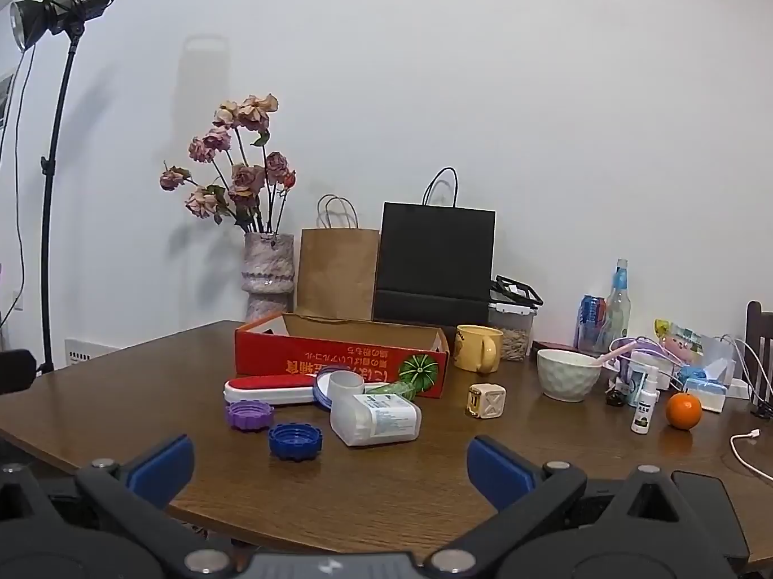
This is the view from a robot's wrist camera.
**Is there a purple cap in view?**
Yes

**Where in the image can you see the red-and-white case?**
268,387

